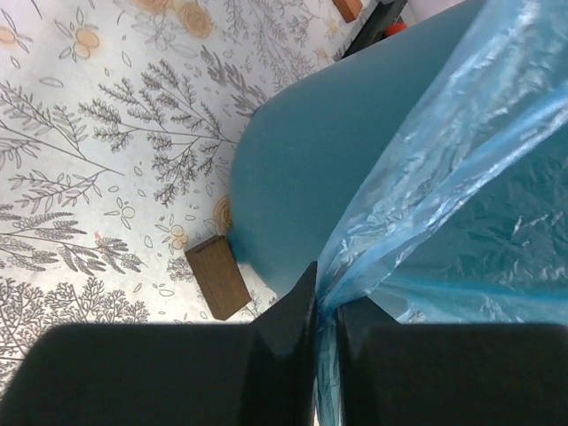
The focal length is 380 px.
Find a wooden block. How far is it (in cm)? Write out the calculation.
Location: (210, 257)
Opposite edges: (203, 242), (234, 312)
Span in the image = sqrt((234 - 203)^2 + (312 - 242)^2) = 77 px
Actual span ≈ 6.1 cm
Depth = focal length * actual span / span in the image = 380 * 6.1 / 77 = 30.1 cm
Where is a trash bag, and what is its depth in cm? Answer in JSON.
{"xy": [534, 123], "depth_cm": 11.2}
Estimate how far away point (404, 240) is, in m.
0.10
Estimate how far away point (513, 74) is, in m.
0.12
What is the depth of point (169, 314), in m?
0.27
